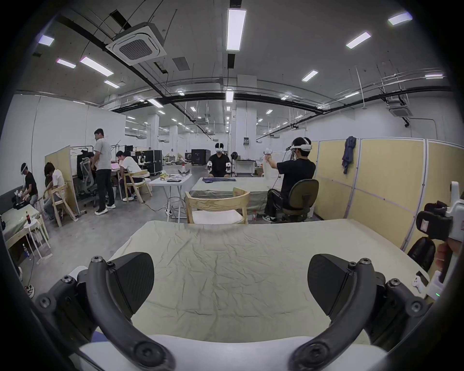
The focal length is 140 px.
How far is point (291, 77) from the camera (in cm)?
513.8
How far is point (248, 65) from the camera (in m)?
4.701
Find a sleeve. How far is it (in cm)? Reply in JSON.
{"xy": [287, 166], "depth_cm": 153.1}
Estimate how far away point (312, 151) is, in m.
2.382
